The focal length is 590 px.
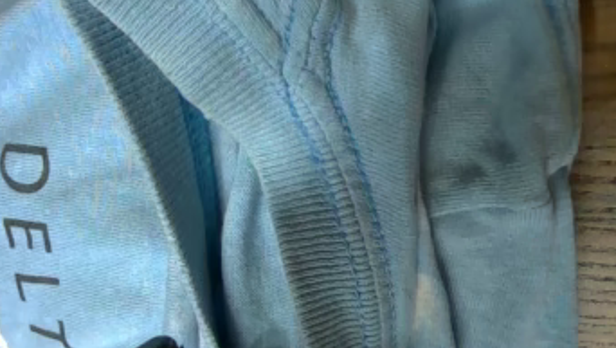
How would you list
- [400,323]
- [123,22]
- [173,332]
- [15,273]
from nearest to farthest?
[123,22] → [400,323] → [173,332] → [15,273]

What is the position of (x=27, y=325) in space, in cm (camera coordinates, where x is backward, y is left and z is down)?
(-16.8, 7.3, 4.0)

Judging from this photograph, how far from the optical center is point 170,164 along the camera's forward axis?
0.393 ft

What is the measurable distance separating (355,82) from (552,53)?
43 mm

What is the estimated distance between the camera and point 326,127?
102mm

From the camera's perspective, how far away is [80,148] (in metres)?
0.146

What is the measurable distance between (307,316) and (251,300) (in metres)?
0.019

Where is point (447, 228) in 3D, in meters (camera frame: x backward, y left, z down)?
(-0.116, -0.028, 0.011)

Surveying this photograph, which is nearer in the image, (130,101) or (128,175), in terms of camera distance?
(130,101)

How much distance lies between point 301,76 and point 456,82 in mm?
35

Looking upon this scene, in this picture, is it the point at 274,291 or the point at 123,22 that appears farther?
the point at 274,291

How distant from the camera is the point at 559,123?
11.3 centimetres

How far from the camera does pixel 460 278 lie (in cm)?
12.0

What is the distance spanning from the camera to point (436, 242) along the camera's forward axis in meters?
0.118

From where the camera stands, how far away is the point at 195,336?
0.134m

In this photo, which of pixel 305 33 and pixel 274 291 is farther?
pixel 274 291

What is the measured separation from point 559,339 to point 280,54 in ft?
0.272

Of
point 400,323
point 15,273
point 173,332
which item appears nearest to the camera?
point 400,323

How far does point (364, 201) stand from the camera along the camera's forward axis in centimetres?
10.7

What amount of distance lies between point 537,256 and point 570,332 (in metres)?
0.020

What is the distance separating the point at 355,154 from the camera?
0.105 meters

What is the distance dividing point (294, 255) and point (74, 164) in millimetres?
67

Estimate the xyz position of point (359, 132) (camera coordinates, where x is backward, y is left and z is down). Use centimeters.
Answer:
(-10.5, -1.0, -0.7)
